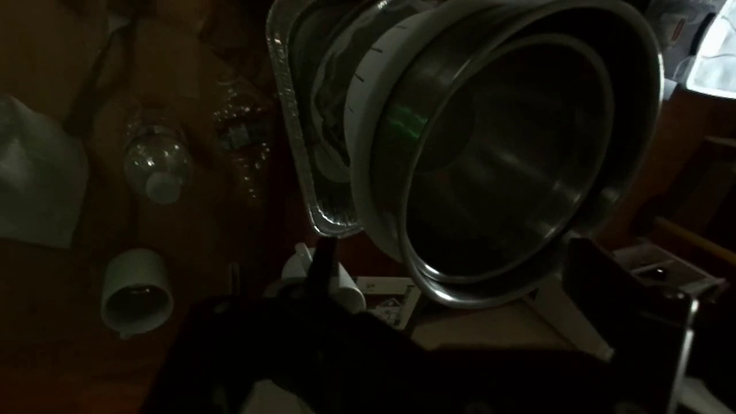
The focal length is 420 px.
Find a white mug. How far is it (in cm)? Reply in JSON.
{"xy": [136, 309], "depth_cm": 57.0}
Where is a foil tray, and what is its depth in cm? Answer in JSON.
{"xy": [305, 22], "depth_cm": 37.2}
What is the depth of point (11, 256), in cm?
54.2
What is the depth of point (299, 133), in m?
0.411
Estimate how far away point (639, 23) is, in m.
0.309
